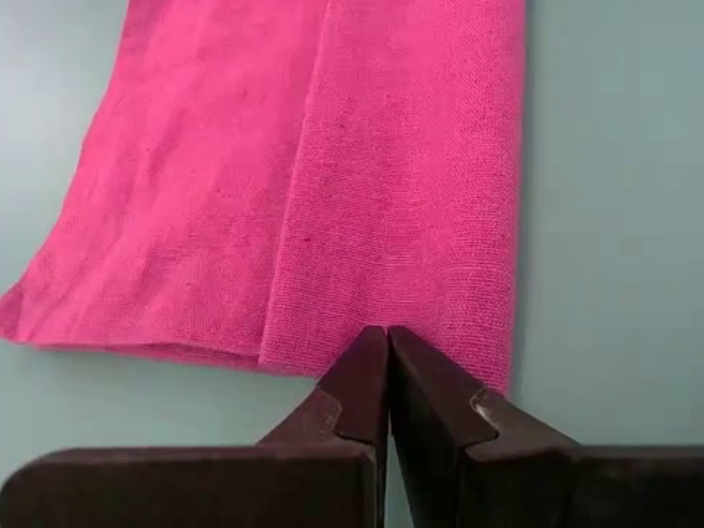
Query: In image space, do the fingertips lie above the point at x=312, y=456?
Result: yes
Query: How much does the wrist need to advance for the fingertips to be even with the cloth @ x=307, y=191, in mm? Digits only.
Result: 35
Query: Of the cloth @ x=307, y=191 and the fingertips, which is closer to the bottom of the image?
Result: the fingertips
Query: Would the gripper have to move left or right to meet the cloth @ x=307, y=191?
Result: left
